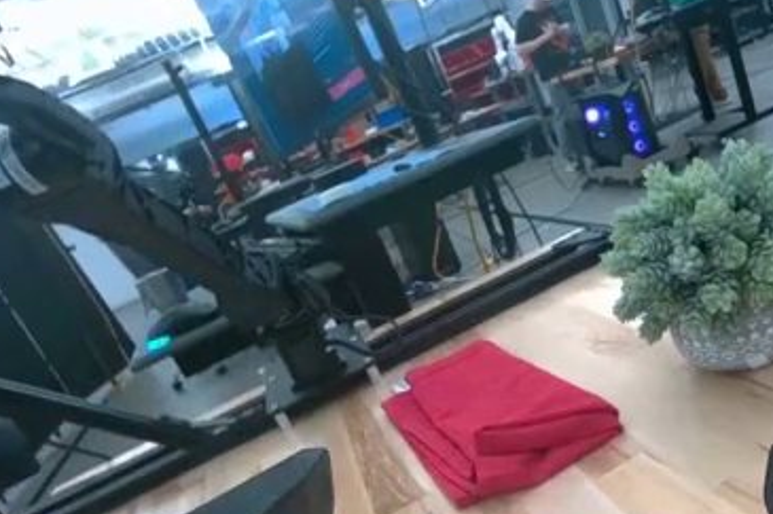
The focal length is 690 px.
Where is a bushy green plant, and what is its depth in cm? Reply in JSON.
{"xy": [716, 257], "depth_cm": 40.1}
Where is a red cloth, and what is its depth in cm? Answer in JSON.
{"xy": [494, 453], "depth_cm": 46.1}
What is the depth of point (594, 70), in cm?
413.7
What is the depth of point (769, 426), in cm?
40.8
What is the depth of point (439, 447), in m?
0.530
